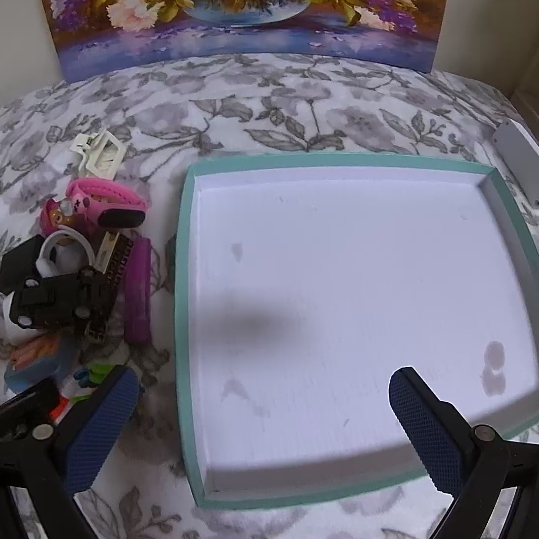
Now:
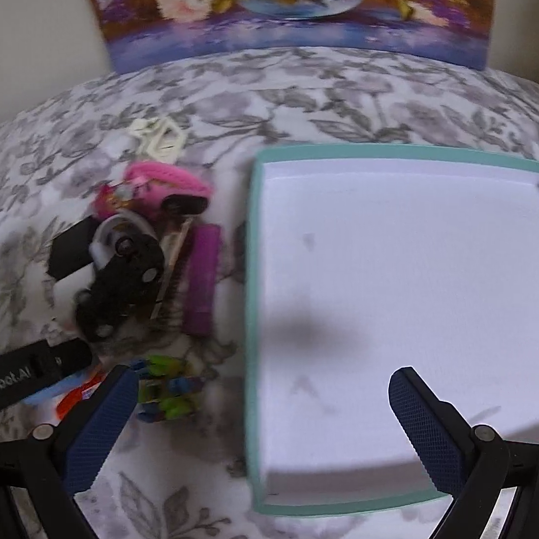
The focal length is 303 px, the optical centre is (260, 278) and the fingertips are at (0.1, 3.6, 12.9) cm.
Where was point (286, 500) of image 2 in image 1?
[228, 495]
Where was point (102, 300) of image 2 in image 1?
[46, 315]
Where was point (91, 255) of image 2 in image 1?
[38, 270]
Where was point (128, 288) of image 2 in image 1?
[73, 300]
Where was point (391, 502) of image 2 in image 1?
[329, 495]
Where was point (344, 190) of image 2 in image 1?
[273, 199]
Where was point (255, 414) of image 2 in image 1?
[191, 416]
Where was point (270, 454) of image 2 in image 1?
[209, 453]
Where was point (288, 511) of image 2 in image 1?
[231, 506]
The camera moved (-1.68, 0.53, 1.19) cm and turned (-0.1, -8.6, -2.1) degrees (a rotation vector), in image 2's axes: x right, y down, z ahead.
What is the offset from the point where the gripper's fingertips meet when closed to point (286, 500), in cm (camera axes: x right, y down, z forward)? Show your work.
Same point in image 1: (228, 495)
Lens distortion: too large to triangulate
Depth ≈ 13.7 cm
Right of the camera ≈ 1.5 cm
Down from the camera ≈ 12.5 cm
Offset = (right, down, depth) - fingertips = (1.5, 12.5, 13.7) - (0.1, 3.6, 12.9) = (1.4, 8.9, 0.8) cm
Is that point where the fingertips would close? no
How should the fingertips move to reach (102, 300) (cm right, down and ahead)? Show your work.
Same point in image 1: (46, 315)
Lens distortion: too large to triangulate
Depth ≈ 16.4 cm
Right of the camera ≈ -9.5 cm
Down from the camera ≈ 1.3 cm
Offset = (right, down, depth) - fingertips = (-9.5, 1.3, 16.4) - (0.1, 3.6, 12.9) = (-9.6, -2.3, 3.5) cm
Is that point where the fingertips would close? no
